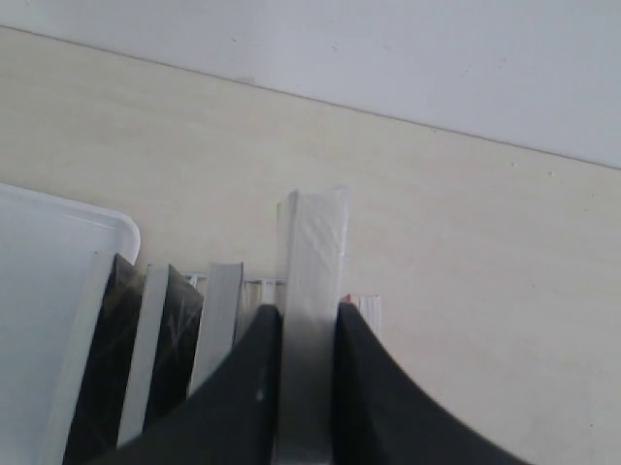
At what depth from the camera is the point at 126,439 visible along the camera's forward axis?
0.223 meters

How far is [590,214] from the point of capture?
1.739 ft

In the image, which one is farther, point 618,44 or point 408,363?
point 408,363

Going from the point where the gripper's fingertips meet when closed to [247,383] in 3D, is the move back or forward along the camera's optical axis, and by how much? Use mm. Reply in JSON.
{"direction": "back", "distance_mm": 40}

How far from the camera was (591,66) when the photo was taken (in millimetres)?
405

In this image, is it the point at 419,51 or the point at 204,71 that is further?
the point at 204,71

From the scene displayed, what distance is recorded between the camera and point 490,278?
49.3 centimetres

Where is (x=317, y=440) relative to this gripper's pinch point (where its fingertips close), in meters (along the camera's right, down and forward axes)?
(0.002, 0.017, -0.017)

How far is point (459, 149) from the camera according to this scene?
1.755 feet

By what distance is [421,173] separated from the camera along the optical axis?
520 millimetres

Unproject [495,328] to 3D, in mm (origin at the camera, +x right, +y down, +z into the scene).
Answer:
(185, 115, 478)

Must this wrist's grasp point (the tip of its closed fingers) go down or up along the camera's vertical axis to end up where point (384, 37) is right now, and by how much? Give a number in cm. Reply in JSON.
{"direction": "up", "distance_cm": 18.5}

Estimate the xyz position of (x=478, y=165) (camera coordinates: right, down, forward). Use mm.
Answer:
(188, -53, 532)

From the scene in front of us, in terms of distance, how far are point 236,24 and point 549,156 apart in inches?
14.62

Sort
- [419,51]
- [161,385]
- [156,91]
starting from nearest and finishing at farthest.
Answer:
1. [161,385]
2. [419,51]
3. [156,91]

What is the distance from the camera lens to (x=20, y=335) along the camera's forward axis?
1.387 ft

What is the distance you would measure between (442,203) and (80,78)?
40.5 centimetres

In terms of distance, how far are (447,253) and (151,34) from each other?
37.1 centimetres

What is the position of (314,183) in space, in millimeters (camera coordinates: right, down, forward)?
(6, -31, 502)

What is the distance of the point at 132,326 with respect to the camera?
0.295 metres

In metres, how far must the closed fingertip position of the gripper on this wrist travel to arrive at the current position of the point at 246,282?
0.348

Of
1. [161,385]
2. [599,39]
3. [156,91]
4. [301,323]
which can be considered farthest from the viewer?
[156,91]

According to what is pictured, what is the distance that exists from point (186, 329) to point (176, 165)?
0.771 ft

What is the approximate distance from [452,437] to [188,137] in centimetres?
47.1

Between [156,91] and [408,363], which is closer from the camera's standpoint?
[408,363]

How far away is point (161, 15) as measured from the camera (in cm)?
44.7

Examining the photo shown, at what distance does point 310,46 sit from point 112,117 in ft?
0.718
